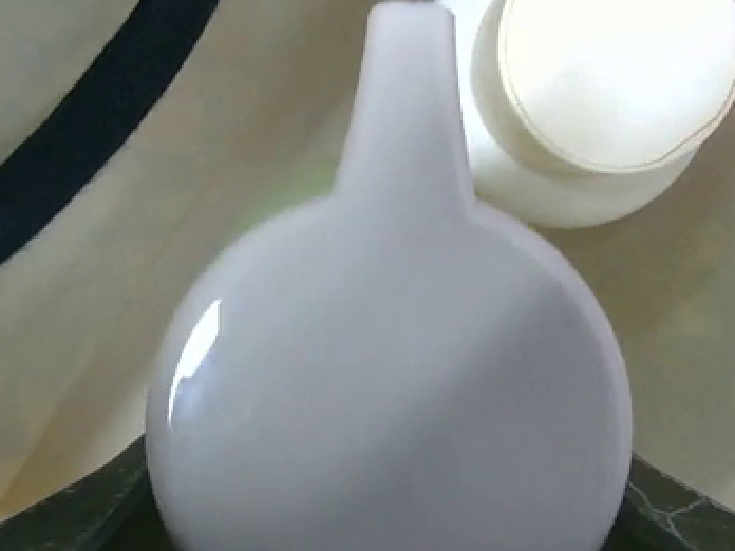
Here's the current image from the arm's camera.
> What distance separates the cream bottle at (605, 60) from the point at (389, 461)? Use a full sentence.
The real-world distance between the cream bottle at (605, 60) and the point at (389, 461) is approximately 10.0 cm.
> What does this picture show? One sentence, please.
It is a close view of a smooth, pale, rounded object with a tapered neck, in front of a white container on a beige background with a dark curved band.
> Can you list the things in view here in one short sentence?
A glossy pale rounded object with a narrow neck, a white round-topped container, a beige surface, a black band and some dark veined material.
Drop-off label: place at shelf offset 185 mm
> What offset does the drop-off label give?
185 mm
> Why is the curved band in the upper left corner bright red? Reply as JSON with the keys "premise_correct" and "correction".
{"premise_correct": false, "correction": "The curved band in the upper left is black or very dark navy, not bright red."}
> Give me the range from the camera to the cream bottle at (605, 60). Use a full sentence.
From the viewpoint of this photo, the cream bottle at (605, 60) is 15.2 cm away.
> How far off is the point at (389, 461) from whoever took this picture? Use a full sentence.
Along the camera's viewing axis, the point at (389, 461) is 8.2 cm out.
